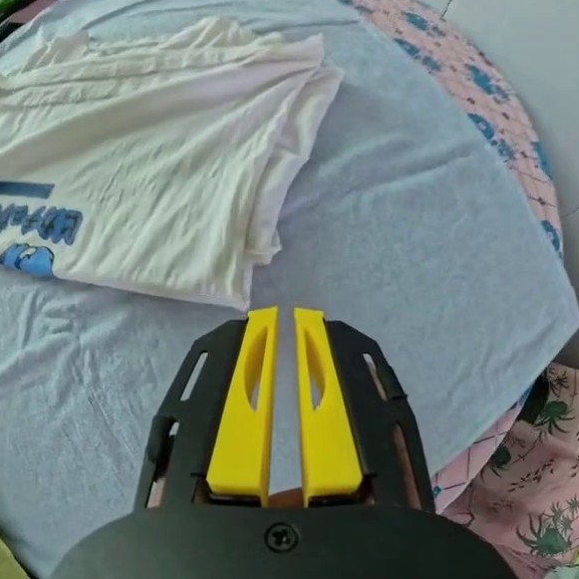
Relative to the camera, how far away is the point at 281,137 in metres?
0.286

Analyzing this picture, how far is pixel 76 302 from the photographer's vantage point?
23.4cm

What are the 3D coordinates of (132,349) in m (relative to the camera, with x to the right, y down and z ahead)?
(-0.145, 0.052, 0.232)

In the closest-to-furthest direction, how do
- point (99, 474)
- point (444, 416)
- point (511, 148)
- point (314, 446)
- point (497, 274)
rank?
point (314, 446) < point (99, 474) < point (444, 416) < point (497, 274) < point (511, 148)

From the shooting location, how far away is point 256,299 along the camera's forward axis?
0.257 metres

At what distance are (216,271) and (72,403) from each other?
0.646ft

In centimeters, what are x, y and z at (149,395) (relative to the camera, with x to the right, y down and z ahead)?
(-12.9, 9.3, 22.5)

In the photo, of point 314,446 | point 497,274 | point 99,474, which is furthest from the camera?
point 497,274

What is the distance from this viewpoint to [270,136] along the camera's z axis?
279mm

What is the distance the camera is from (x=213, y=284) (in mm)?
246

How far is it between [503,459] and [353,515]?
3.684 feet

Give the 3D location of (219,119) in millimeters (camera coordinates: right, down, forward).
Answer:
(-79, -196, 290)

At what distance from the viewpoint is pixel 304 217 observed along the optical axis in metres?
0.280

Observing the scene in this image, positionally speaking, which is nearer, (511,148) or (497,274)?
(497,274)

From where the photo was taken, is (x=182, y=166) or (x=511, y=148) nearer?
(x=182, y=166)

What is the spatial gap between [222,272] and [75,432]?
8.65 inches

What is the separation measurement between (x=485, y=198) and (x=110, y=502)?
572 mm

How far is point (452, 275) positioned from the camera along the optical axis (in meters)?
0.288

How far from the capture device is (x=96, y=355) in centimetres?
22.6

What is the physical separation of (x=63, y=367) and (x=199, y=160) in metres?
0.253

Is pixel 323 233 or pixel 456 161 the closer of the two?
pixel 323 233

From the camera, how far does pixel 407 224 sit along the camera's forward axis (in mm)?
294

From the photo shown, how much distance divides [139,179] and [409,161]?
31.1 centimetres
